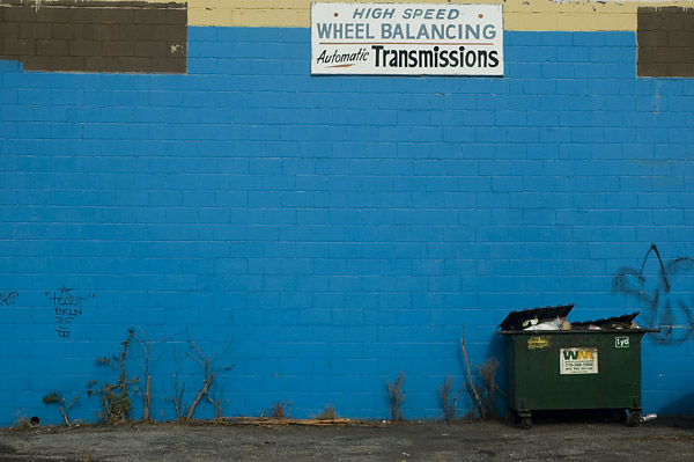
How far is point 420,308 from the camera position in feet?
35.4

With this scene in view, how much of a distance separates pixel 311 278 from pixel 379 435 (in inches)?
84.1

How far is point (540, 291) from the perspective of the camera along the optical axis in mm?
10891

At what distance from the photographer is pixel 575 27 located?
36.4ft

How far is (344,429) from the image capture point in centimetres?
1038

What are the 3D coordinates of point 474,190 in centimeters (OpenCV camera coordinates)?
(163, -52, 1092)

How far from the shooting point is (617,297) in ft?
35.8

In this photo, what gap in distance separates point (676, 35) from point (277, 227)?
5762 mm

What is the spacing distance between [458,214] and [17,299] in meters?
5.60

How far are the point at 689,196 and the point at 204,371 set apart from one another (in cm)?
657

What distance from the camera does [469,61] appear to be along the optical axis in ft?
36.2

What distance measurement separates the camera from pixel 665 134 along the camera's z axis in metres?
11.1

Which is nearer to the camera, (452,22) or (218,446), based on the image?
(218,446)

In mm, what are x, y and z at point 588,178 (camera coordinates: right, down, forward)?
(3089, -667, 10992)

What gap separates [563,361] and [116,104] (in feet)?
20.8

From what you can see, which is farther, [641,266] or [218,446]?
[641,266]

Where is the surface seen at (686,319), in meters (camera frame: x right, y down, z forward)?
(4.33, 1.12, 10.94)

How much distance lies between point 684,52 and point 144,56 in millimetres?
6980

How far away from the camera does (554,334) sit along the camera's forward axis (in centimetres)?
1008

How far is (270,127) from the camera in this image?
10.9 metres
